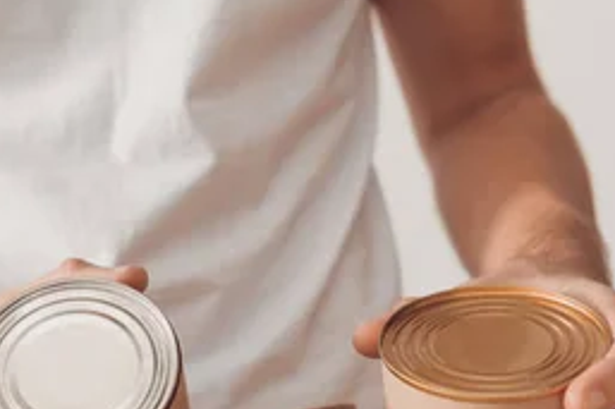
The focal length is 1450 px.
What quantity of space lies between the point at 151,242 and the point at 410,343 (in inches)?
11.6

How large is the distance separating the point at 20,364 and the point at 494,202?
0.44 metres

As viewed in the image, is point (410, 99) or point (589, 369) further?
point (410, 99)

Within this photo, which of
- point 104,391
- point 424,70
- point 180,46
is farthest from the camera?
point 424,70

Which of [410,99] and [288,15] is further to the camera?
[410,99]

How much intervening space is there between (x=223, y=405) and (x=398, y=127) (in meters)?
0.67

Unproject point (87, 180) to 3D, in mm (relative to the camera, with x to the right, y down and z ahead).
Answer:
(-135, -15, 887)

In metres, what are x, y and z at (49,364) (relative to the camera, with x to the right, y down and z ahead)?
(-0.11, 0.07, 0.60)

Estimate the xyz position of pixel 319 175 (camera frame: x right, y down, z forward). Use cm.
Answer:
(1, -2, 96)

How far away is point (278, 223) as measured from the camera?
0.94 m

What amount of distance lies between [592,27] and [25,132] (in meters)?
0.85

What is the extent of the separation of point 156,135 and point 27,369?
0.30 m

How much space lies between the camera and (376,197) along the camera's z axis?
103cm

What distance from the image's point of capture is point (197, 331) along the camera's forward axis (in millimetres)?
929

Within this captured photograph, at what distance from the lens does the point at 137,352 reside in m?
0.61

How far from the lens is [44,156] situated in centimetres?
88

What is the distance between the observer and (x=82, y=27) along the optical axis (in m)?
0.88

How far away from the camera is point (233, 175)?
0.92 m

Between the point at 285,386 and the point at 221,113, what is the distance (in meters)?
0.19

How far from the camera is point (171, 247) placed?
918mm

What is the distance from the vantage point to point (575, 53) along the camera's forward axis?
5.14 feet

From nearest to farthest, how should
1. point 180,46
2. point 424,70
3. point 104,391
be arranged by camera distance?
point 104,391 → point 180,46 → point 424,70

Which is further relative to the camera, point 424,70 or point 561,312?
point 424,70
